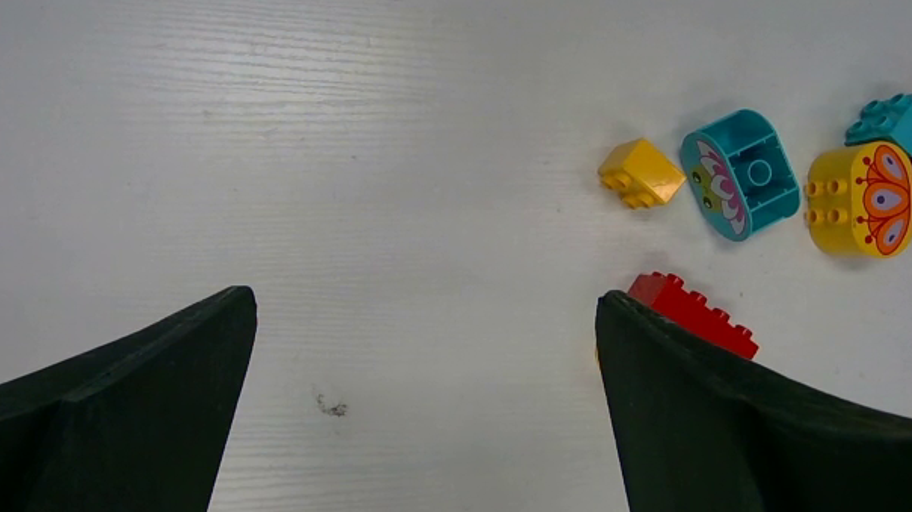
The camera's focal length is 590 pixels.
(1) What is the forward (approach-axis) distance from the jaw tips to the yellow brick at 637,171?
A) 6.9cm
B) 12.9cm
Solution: B) 12.9cm
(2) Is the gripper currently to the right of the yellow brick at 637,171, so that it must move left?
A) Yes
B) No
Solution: B) No
